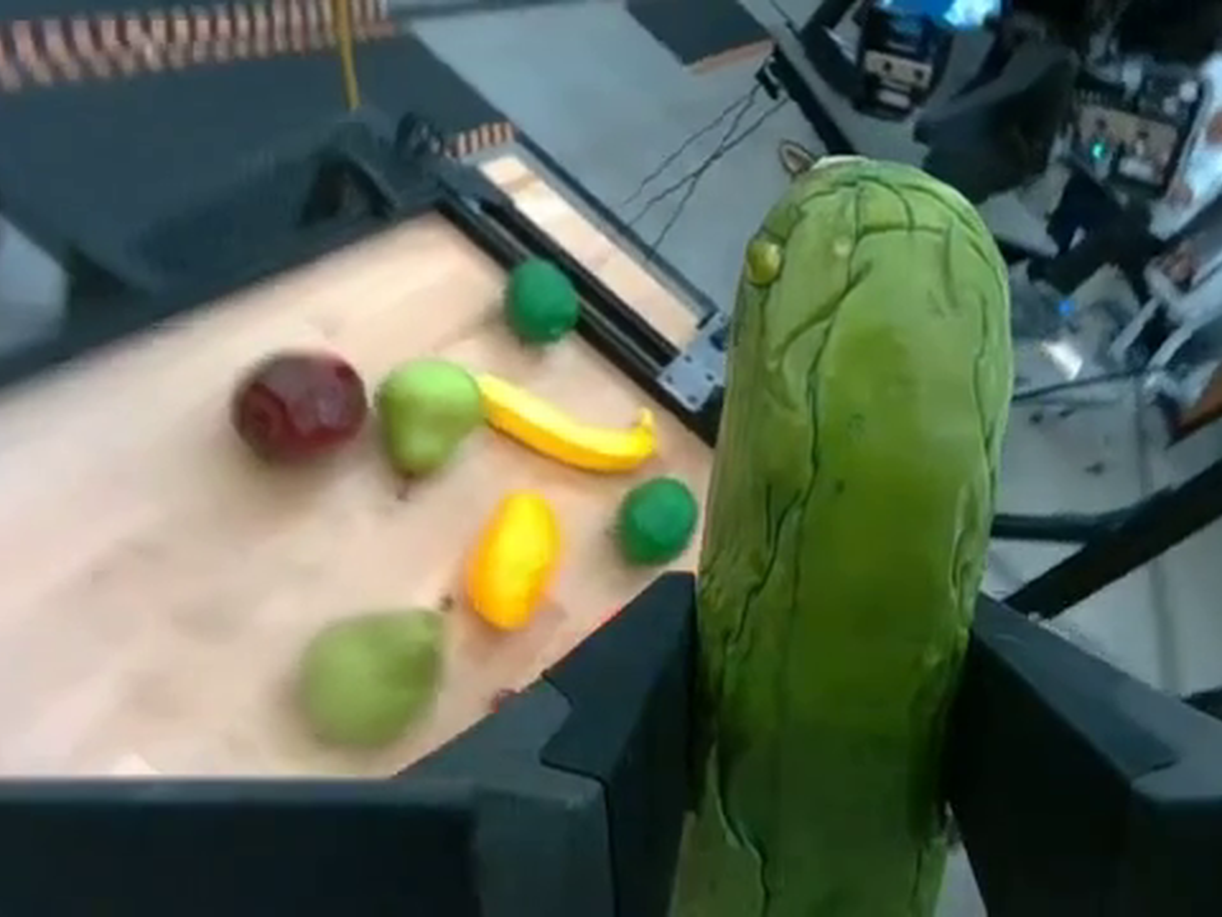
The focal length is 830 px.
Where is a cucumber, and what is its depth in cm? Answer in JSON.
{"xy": [851, 510], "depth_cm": 7.8}
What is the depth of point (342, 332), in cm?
66.2
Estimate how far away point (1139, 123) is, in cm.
38.2
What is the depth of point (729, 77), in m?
3.960
